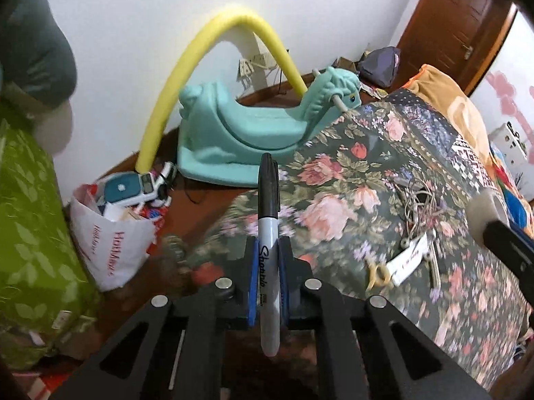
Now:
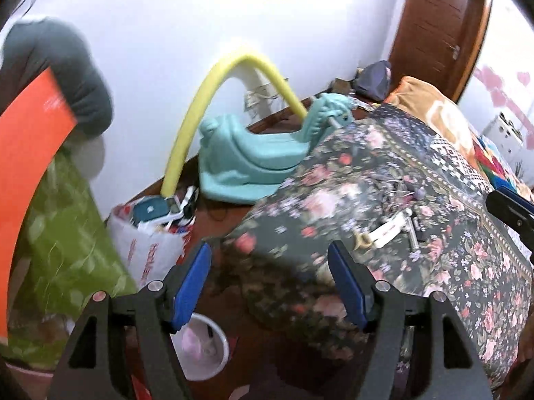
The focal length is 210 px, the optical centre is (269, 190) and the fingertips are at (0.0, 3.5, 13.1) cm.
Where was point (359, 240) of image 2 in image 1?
[374, 274]
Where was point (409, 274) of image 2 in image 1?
[427, 320]
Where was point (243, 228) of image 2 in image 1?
[208, 252]
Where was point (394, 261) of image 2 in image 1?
[412, 304]
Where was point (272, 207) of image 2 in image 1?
[253, 221]
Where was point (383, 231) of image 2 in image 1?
[403, 260]
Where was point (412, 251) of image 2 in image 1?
[433, 288]
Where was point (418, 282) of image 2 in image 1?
[434, 329]
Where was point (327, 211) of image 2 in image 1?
[334, 230]
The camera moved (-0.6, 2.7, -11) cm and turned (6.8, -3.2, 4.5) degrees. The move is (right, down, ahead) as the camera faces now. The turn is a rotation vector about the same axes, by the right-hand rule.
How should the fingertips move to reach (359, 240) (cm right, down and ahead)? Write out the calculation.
Match in image 1: (374, 274)
Lens distortion: too large to triangulate
Estimated depth ≈ 27.5 cm
Right of the camera ≈ 12.9 cm
Down from the camera ≈ 7.1 cm
From the fingertips = (right, down, depth) − fingertips = (12.9, 7.1, 27.5) − (0.0, 3.5, 13.1) = (12.9, 3.6, 14.4) cm
Between the fingers? no
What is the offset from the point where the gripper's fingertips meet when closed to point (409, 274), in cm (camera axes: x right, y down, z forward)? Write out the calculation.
Match in image 1: (427, 320)
Lens distortion: too large to triangulate
Estimated depth ≈ 22.8 cm
Right of the camera ≈ 19.5 cm
Down from the camera ≈ 11.7 cm
From the fingertips = (right, down, depth) − fingertips = (19.5, 11.7, 22.8) − (0.0, 3.5, 13.1) = (19.5, 8.2, 9.7) cm
Between the fingers? no
